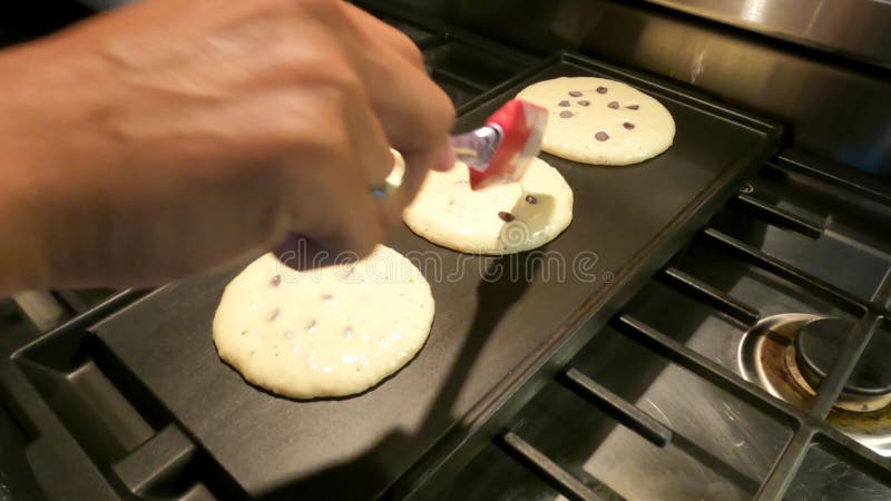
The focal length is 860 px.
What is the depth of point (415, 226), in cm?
49.0
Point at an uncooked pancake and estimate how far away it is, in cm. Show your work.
Position in the image: (323, 323)
Edge pixels: (214, 339), (432, 310)
Span in pixels = sqrt((432 - 214)**2 + (339 - 310)**2) = 220 px
Physical span ~ 11.0 cm
Depth = focal length * physical span / span in pixels = 860 * 11.0 / 220 = 43.0 cm
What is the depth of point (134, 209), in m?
0.269
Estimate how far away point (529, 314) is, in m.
0.442
